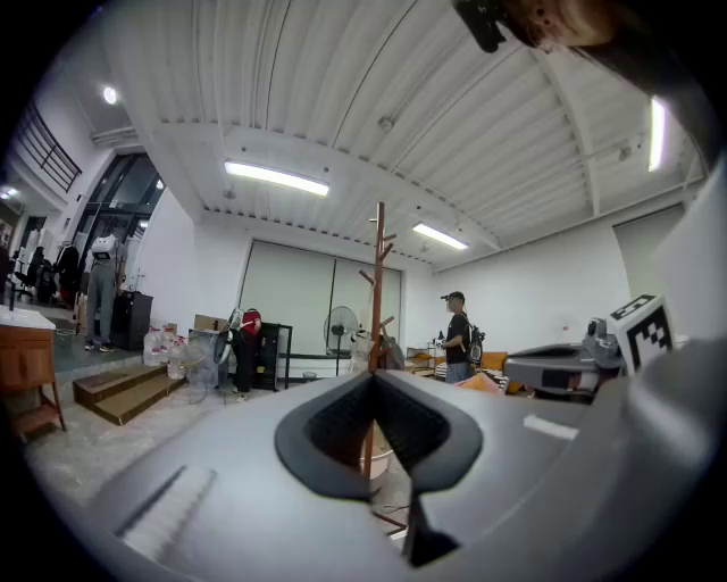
Input: Relative to the camera, is the point at (516,289) nearer than the point at (367,248)? Write 1 for yes and 0 for no.
Output: 1
Input: Taking 2 m as the threshold, is the point at (412,319) beyond it from the camera? Write 1 for yes and 0 for no.
Output: 1
Input: The point at (261,392) is less than 1 m from camera, true? Write 1 for yes and 0 for no.
Output: 0
Input: Between the point at (426,167) and the point at (426,190), which is further from where the shot was taken?
Output: the point at (426,190)
Input: Depth of the point at (316,225) from the viewer? Round it.
Output: around 3.0 m
Input: Distance of the point at (261,392) relative to the point at (426,167)? Round it.
Output: around 3.6 m
Input: Distance of the point at (316,225) relative to the point at (367,248)? Round it.
Output: around 1.2 m
